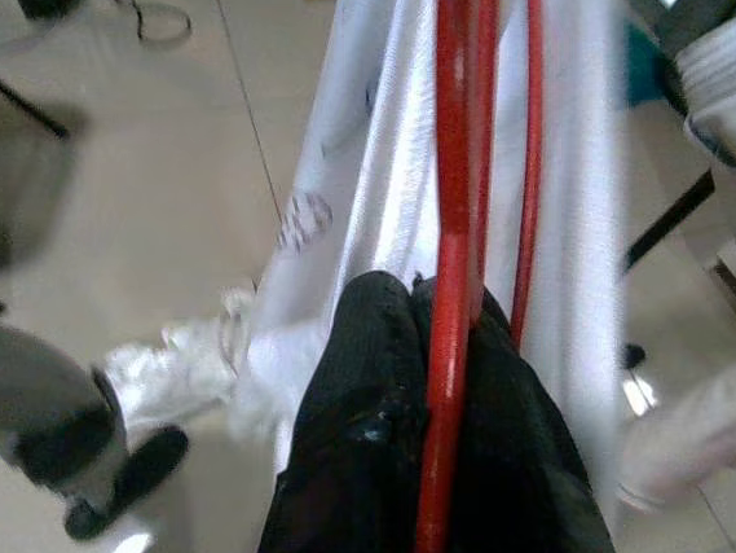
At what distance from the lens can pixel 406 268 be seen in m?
0.112

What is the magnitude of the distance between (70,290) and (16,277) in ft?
0.326

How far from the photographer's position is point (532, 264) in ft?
0.335

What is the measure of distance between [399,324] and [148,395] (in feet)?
2.558

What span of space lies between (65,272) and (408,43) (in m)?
0.948

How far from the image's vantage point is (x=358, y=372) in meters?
0.063

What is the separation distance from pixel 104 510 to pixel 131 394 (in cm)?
15.5

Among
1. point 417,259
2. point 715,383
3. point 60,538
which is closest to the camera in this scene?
point 417,259

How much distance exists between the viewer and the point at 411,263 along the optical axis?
0.369 ft

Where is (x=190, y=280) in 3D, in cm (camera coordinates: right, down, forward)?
(-30.8, 0.7, 90.3)

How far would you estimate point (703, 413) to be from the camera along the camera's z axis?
33.6cm

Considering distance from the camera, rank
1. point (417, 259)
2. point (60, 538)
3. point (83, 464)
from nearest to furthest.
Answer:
point (417, 259) < point (83, 464) < point (60, 538)

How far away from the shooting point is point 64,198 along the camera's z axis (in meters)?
0.964

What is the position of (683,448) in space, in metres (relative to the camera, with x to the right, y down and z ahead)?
(0.211, 0.115, 0.345)

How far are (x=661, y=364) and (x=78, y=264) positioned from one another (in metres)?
1.075

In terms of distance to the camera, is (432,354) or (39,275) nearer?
(432,354)

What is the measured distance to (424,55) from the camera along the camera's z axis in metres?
0.116

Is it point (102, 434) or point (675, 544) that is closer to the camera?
point (102, 434)

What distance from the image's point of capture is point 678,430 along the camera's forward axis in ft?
1.142

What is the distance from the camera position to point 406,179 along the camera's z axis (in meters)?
0.117

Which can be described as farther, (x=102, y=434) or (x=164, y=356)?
(x=164, y=356)

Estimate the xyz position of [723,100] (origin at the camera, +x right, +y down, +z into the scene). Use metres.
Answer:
(0.258, -0.128, 0.366)

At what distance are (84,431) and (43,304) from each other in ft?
1.668
